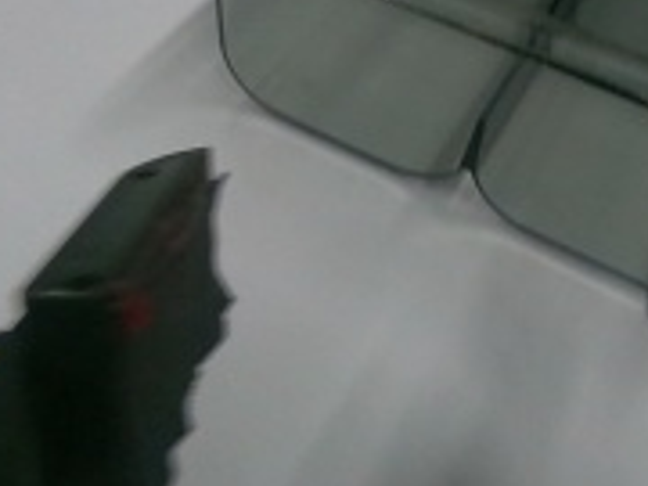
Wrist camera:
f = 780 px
The real-world distance between the surface at [516, 243] and the surface at [221, 23] is approximately 7.7 cm.
The surface at [534, 462] appears at a camera distance of 13.6 cm.
In camera coordinates, the surface at [63, 401] has a depth of 7.2 cm.
Going straight from the surface at [214, 451] to the surface at [160, 81] covers 9.0 cm.
The surface at [63, 401] lies at a distance from the surface at [534, 462] of about 9.0 cm.
The surface at [221, 23] sits 16.3 cm from the camera.
